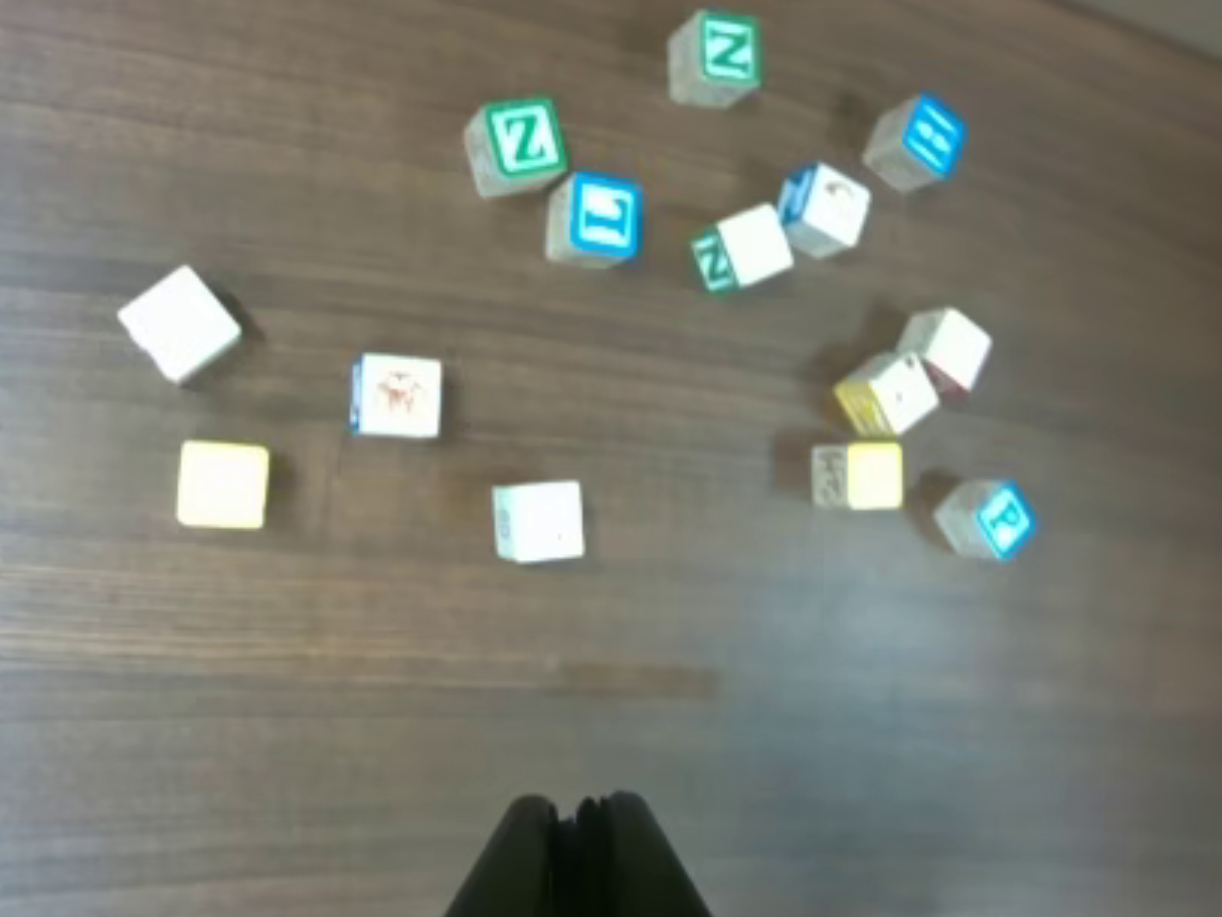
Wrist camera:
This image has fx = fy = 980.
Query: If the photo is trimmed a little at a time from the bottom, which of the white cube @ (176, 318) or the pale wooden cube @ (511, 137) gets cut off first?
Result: the white cube
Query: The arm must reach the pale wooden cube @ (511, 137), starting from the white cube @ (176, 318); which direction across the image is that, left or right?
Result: right
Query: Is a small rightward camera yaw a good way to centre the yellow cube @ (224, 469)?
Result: no
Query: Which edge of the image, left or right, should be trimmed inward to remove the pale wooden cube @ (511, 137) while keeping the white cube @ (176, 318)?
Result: right
